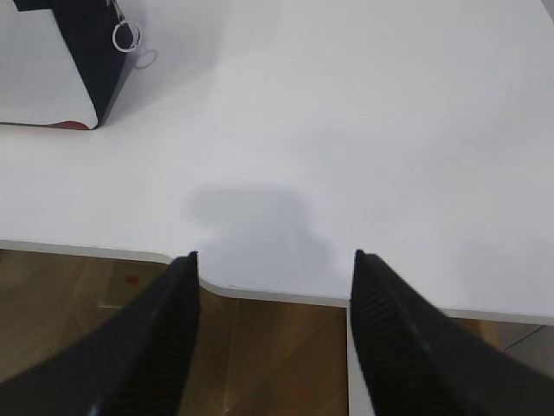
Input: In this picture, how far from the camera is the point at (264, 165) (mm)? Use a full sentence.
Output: The camera is separated from the point at (264, 165) by 394 millimeters.
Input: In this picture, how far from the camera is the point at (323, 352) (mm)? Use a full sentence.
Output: The camera is separated from the point at (323, 352) by 1026 millimeters.
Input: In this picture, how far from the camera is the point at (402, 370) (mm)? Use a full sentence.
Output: The camera is separated from the point at (402, 370) by 82 millimeters.
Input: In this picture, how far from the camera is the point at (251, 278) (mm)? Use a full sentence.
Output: The camera is separated from the point at (251, 278) by 329 millimeters.
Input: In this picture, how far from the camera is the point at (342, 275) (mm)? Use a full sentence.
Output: The camera is separated from the point at (342, 275) by 336 millimeters.
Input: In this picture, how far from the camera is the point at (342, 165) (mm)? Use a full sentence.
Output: The camera is separated from the point at (342, 165) by 400 millimeters.
